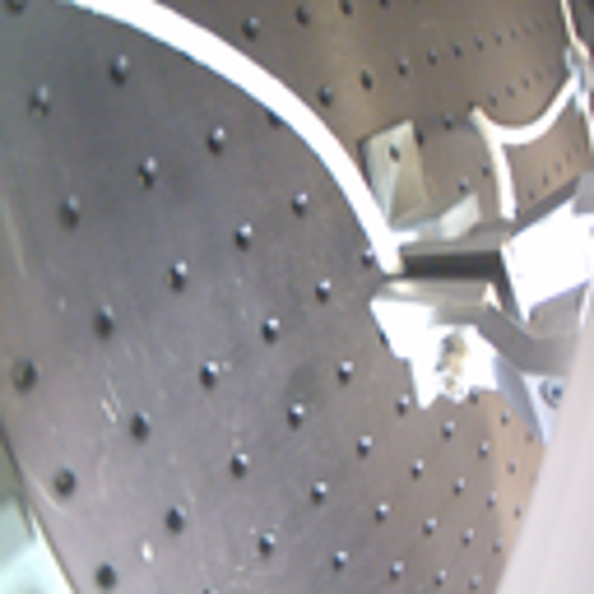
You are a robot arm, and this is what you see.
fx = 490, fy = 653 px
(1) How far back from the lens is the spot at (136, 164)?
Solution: about 0.134 meters
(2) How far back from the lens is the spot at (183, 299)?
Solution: about 0.142 meters
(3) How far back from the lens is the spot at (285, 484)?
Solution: about 0.162 meters
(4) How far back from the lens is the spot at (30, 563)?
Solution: about 0.110 meters
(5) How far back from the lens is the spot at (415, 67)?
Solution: about 0.209 meters
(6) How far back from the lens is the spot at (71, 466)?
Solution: about 0.121 meters
